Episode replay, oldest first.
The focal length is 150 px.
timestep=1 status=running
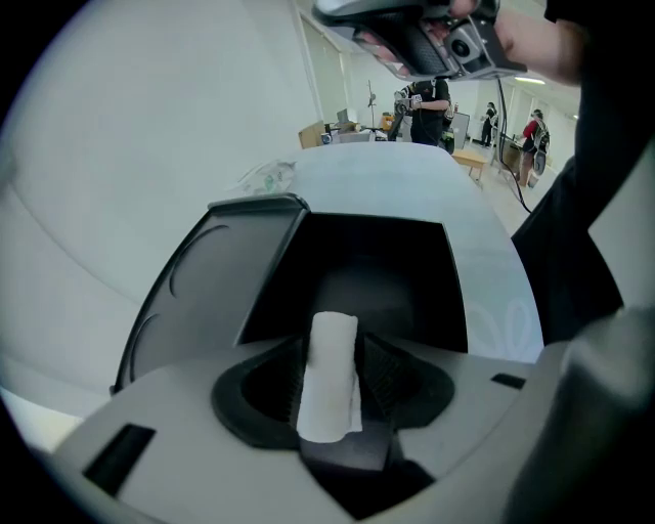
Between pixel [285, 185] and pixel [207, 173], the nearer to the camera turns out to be pixel [285, 185].
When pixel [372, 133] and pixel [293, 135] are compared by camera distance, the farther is pixel [372, 133].
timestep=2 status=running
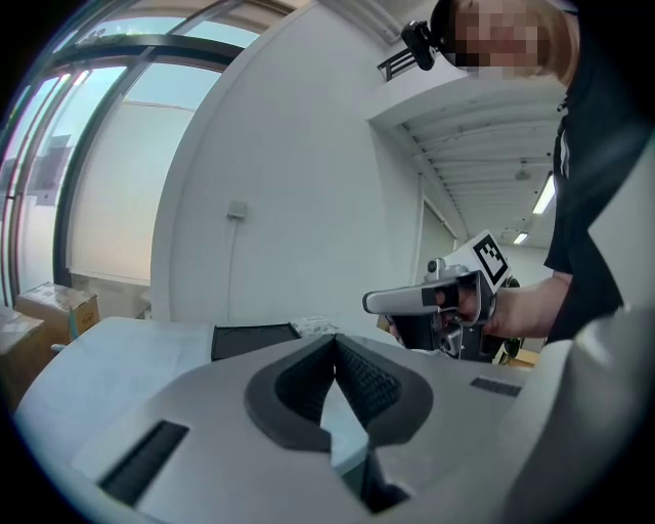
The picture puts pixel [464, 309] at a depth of 15 cm.
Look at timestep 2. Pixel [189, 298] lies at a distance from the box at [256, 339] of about 49 cm.
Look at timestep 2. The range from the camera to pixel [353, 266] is 119 cm.
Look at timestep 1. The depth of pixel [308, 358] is 9 cm.
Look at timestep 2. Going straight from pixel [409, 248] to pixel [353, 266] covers 99 cm.
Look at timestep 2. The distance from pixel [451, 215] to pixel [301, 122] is 363 cm.
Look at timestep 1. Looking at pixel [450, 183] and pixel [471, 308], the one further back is pixel [450, 183].
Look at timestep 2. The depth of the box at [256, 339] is 39 cm.
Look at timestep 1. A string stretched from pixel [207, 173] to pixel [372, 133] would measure 186 cm.
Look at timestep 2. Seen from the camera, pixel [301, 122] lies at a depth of 78 cm.
